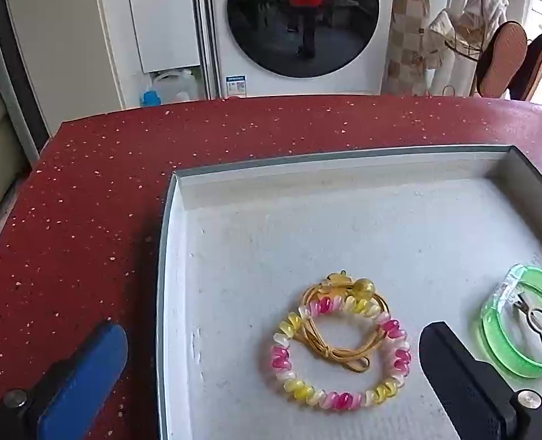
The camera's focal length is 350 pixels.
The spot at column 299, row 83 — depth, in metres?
I'd estimate 1.195 m.

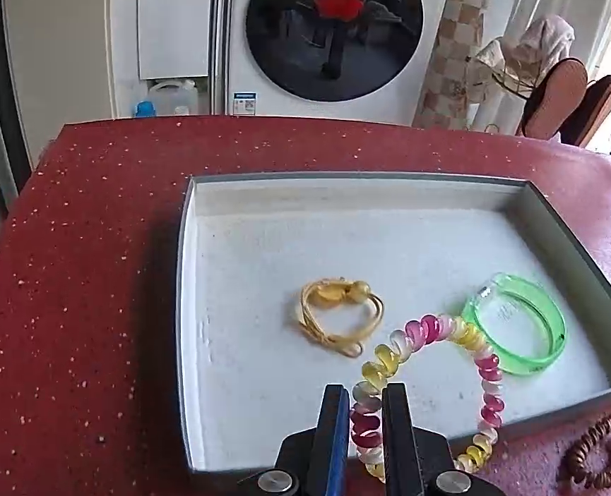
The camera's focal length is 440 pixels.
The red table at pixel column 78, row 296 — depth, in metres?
I'd estimate 0.270 m.

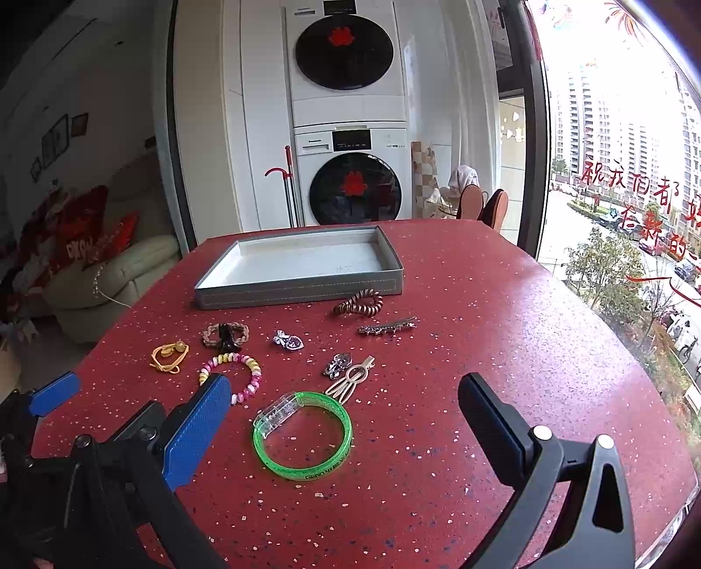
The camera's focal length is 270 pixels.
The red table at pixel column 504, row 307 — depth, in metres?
I'd estimate 0.312 m.

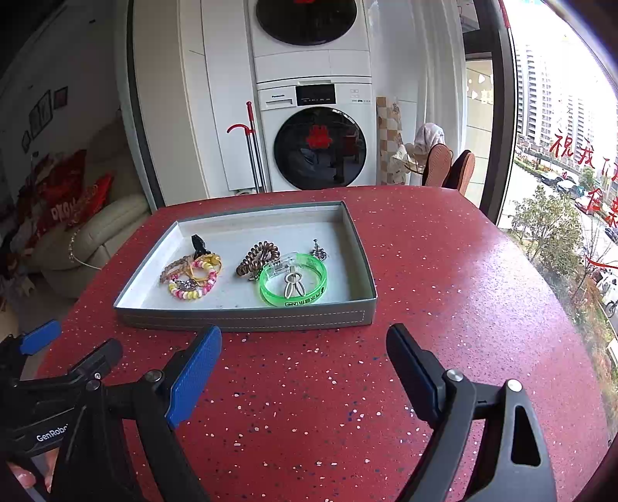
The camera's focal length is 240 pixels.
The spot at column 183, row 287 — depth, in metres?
I'd estimate 0.277 m.

